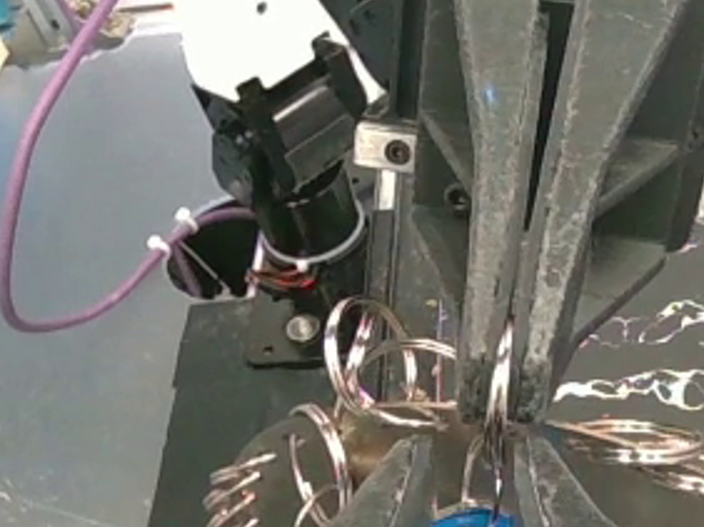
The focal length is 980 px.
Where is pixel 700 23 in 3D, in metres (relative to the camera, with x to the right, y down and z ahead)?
(0.064, -0.044, 0.176)

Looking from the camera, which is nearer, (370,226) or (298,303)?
(298,303)

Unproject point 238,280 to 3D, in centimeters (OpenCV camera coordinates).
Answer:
(-7.0, 1.2, 63.6)

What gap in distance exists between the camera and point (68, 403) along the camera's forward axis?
23.48 inches

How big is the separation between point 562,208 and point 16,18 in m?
0.842

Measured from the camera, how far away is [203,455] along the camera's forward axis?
54.6 centimetres

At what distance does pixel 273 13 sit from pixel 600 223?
342mm

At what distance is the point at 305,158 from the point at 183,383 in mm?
154

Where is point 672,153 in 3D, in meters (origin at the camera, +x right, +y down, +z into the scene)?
(0.061, -0.021, 0.181)

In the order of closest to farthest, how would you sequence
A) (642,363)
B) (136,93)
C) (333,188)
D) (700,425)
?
(700,425)
(642,363)
(333,188)
(136,93)

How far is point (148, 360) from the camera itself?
0.606 m

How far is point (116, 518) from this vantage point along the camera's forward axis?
1.743ft

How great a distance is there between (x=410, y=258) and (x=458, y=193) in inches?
16.93

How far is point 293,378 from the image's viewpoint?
1.870 feet

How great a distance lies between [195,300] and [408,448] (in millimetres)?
502

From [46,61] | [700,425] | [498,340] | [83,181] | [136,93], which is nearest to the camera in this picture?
[498,340]

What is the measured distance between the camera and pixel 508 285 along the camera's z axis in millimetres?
147

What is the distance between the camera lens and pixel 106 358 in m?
0.615

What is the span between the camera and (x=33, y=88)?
2.761 feet

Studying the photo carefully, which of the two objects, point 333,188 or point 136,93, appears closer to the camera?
point 333,188

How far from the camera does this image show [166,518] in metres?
0.523

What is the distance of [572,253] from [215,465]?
423 mm

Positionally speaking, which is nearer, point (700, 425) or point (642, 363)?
point (700, 425)
